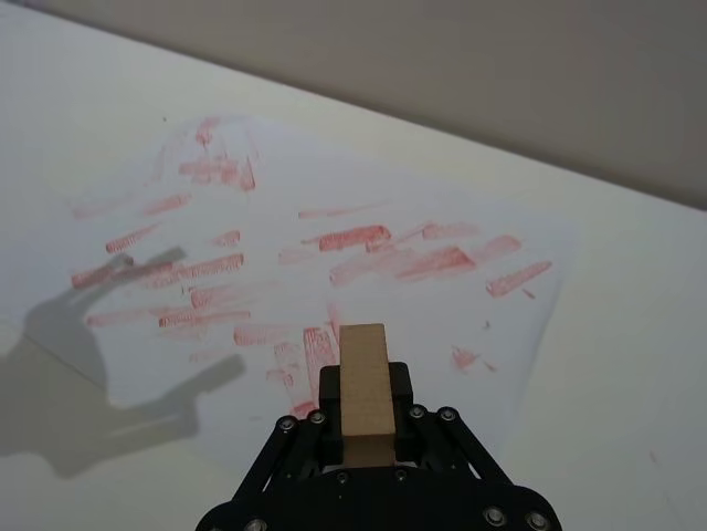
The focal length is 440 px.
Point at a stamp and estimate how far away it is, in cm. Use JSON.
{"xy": [363, 377], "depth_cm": 15.8}
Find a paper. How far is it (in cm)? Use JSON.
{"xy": [442, 311], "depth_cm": 21.9}
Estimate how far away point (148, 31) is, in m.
0.413
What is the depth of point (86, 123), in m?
0.336
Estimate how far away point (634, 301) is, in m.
0.214
